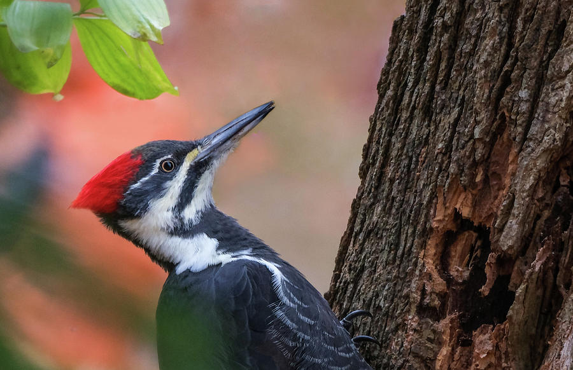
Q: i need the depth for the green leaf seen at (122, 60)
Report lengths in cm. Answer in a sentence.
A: Looking through the camera, the green leaf seen at (122, 60) is about 44.3 cm away.
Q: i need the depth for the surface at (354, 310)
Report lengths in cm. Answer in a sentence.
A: Looking through the camera, the surface at (354, 310) is about 61.4 cm away.
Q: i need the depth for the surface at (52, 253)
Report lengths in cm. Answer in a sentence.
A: Looking through the camera, the surface at (52, 253) is about 28.6 cm away.
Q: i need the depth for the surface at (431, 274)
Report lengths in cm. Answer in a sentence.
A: Looking through the camera, the surface at (431, 274) is about 56.0 cm away.
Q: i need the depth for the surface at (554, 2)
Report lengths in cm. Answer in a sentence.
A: Looking through the camera, the surface at (554, 2) is about 51.2 cm away.
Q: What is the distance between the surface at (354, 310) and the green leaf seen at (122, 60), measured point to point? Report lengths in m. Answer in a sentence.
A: In the real scene, the surface at (354, 310) and the green leaf seen at (122, 60) are separated by 0.266 m, point to point.
